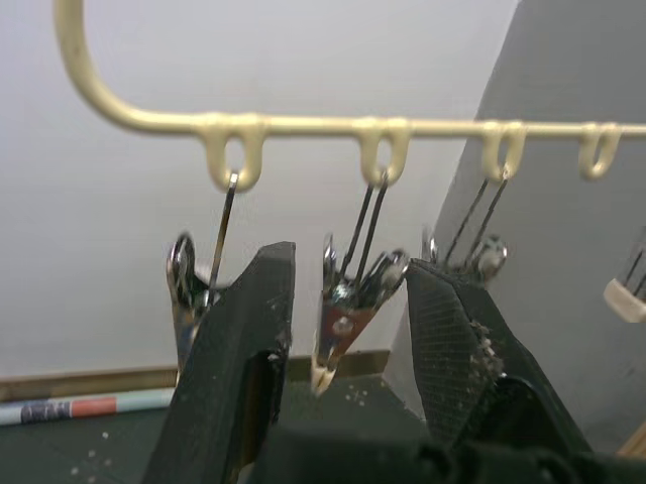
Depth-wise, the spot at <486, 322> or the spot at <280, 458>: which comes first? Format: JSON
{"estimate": "spot at <280, 458>"}

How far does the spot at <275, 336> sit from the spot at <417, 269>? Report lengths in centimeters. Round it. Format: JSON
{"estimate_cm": 5}

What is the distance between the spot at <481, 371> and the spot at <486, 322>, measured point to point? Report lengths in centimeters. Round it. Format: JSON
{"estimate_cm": 1}

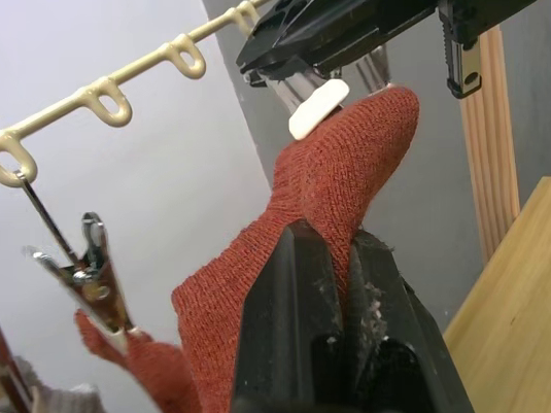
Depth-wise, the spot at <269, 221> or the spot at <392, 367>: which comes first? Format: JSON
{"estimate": "spot at <392, 367>"}

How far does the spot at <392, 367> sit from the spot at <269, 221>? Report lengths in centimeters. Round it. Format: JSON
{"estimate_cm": 6}

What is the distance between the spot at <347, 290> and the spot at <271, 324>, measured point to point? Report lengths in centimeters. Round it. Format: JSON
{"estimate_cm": 2}

